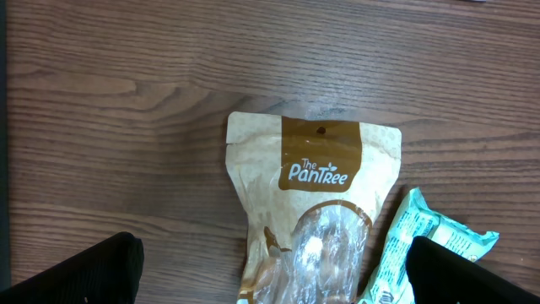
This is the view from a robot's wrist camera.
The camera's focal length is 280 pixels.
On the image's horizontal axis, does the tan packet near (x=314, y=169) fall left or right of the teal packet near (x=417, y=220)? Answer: left
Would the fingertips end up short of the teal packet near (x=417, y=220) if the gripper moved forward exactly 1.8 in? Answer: yes
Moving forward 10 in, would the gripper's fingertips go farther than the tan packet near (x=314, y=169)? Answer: yes
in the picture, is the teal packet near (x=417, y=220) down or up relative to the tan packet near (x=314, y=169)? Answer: down
